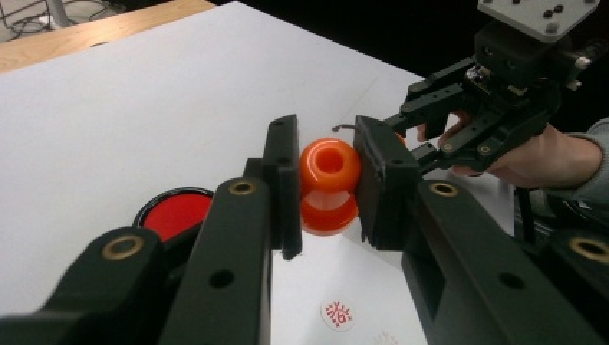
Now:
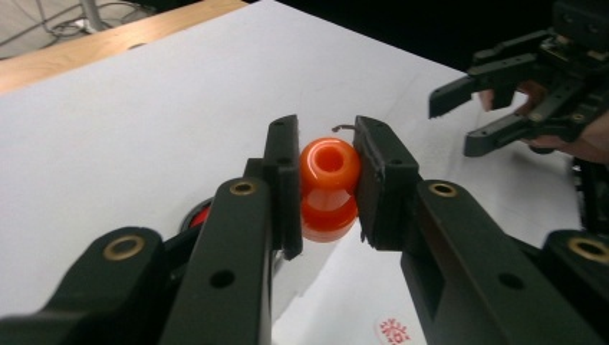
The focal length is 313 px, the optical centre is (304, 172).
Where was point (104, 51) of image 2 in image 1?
[63, 48]
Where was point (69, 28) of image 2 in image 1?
[31, 24]
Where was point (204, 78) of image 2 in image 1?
[167, 77]
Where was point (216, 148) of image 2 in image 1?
[176, 145]
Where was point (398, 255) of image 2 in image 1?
[347, 243]
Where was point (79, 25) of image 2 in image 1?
[43, 21]
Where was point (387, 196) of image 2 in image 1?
on the gripper
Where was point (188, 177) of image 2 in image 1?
[147, 173]
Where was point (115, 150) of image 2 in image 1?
[73, 146]
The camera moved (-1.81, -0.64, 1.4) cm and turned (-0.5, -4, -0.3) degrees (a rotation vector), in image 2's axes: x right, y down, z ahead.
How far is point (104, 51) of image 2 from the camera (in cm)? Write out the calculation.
Same point in image 1: (63, 48)
Lens distortion: small
Corrected for the turn = (63, 48) rotated by (0.5, 4, 0.3) degrees = (96, 50)
Disparity in x = 96 - 104 = -8 px, too small to triangulate
Depth by eye ≈ 39.2 cm
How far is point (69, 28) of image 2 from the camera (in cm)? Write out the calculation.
Same point in image 1: (31, 24)
Lens distortion: small
Corrected for the turn = (31, 24) rotated by (0.5, 4, 0.3) degrees = (67, 28)
Disparity in x = 67 - 69 = -2 px, too small to triangulate
Depth by eye ≈ 164.7 cm
